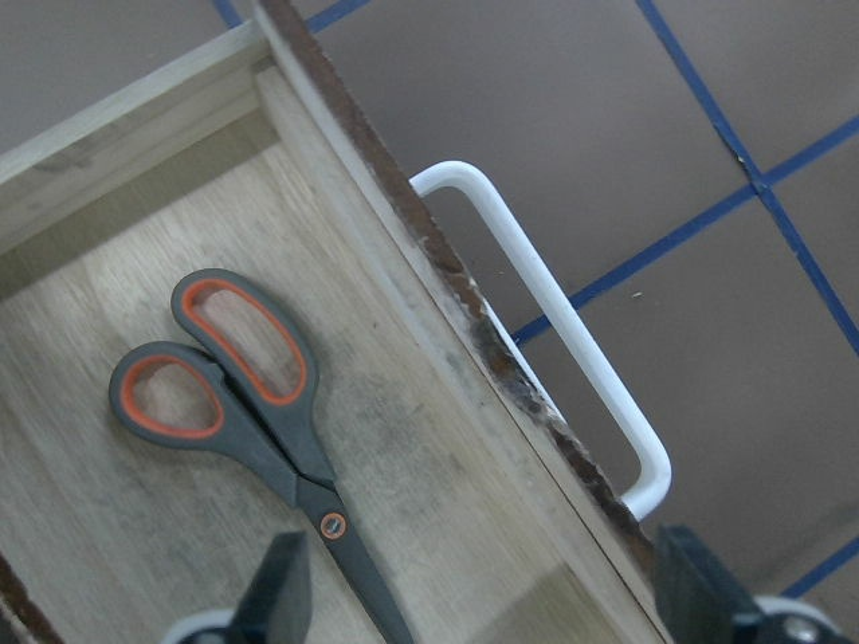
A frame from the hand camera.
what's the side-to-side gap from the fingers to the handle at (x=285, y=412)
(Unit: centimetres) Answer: left 7.4 cm
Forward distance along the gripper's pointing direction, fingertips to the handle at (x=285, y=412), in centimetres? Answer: about 9.9 cm
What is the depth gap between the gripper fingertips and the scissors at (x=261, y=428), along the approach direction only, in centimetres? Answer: about 9.9 cm
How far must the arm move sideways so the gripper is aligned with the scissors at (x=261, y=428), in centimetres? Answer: left 8.4 cm
